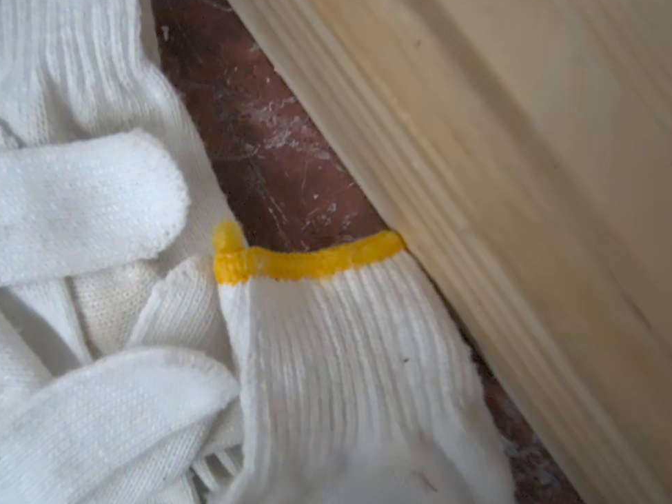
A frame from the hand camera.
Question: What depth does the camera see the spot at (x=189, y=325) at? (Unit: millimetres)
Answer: 103 millimetres

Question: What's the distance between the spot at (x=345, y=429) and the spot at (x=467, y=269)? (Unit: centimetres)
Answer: 4.8 centimetres

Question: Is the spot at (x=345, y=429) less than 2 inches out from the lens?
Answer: No

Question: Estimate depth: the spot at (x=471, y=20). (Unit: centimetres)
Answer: 16.4 centimetres

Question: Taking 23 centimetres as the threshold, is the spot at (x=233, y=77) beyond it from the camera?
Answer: No

